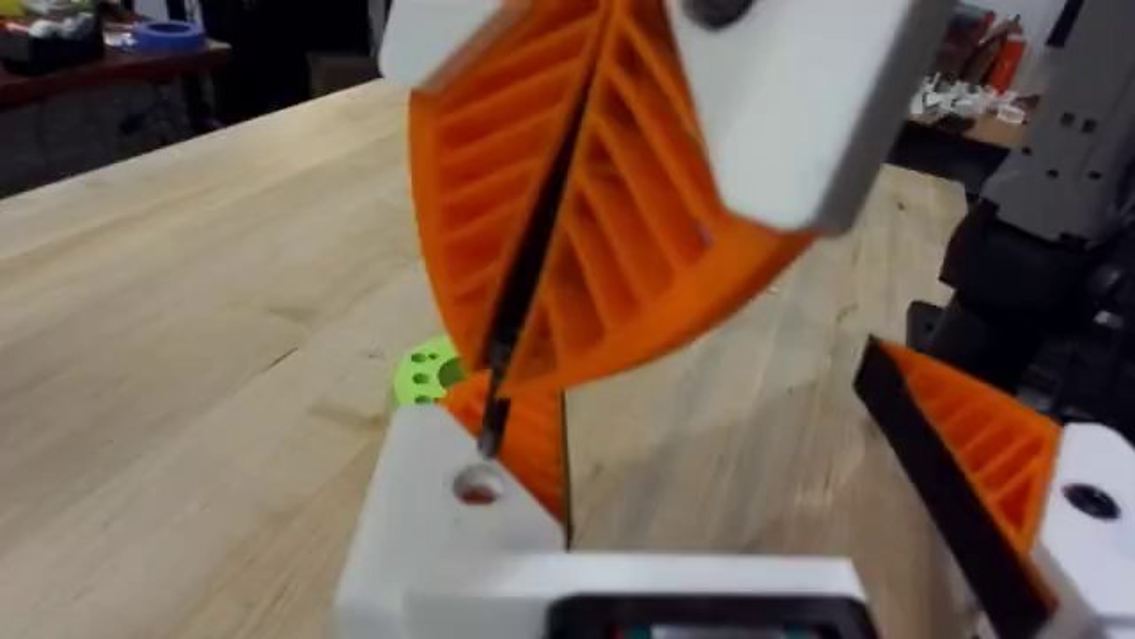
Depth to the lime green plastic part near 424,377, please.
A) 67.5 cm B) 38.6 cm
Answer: B) 38.6 cm
